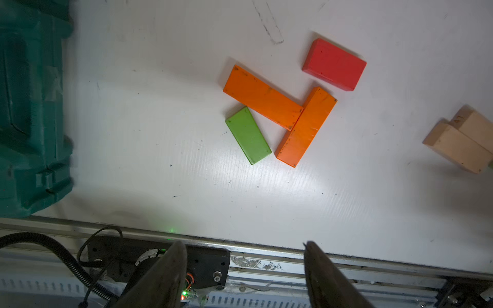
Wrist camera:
Estimate the vertical offset, in the gripper's own frame, from the end-effector axis to the green block at (242, 124). In millimetres, please. Format: JSON Use signs: + is up.

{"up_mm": 27}

Right or left: which way to slide the gripper toward the red block at (331, 63)? Format: JSON

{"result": "right"}

The green block at (242, 124), left or right of the fingertips, and how much, in millimetres? Format: JSON Count right as positive.

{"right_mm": -4}

Euclidean distance, fingertips → the orange block at (249, 90), in millimetres? Format: JSON

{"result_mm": 146}

Going by the picture from the wrist, should the gripper shift up or shift down to point at the red block at (331, 63)? Format: JSON

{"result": "up"}

What is the remaining forward travel for the fingers to reach the green block at (242, 124), in millimetres? Format: JSON

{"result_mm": 127}

What is the remaining forward travel for the fingers to reach the red block at (331, 63), in millimetres? Format: JSON

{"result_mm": 138}

